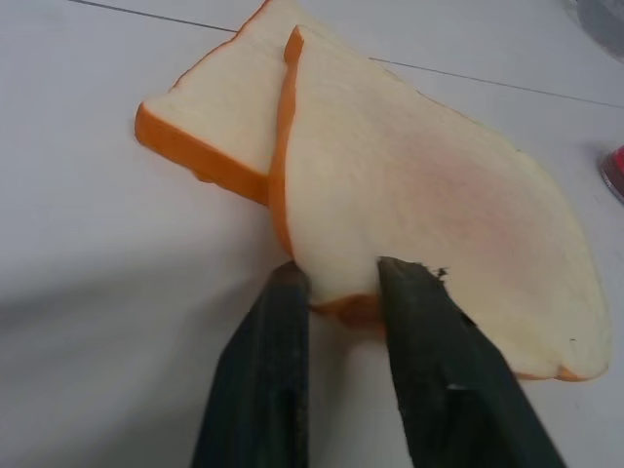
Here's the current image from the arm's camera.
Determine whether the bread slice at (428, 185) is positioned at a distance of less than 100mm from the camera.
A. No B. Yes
A
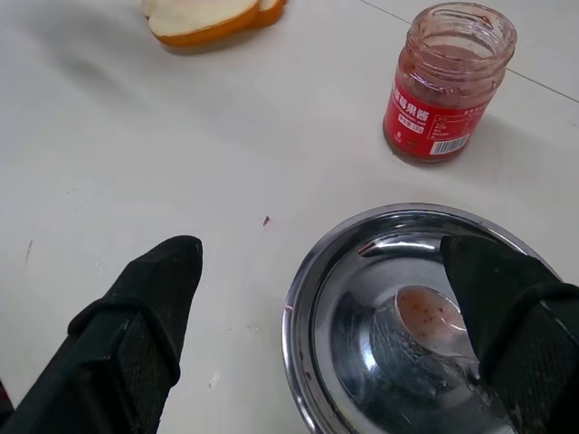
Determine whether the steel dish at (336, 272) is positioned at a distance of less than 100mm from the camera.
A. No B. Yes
A
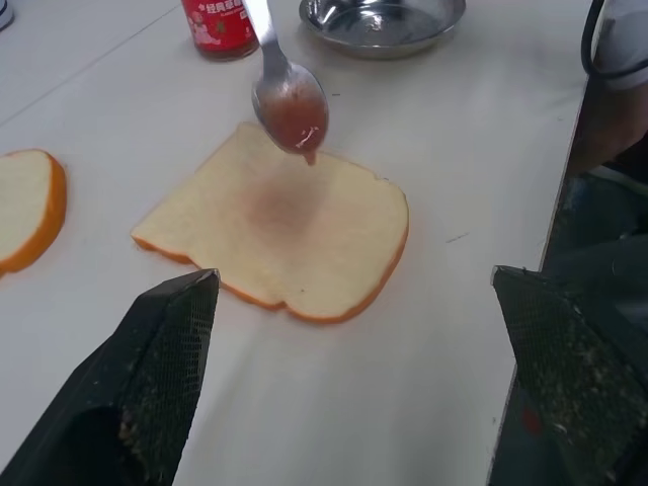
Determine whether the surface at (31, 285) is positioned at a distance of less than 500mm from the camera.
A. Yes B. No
A
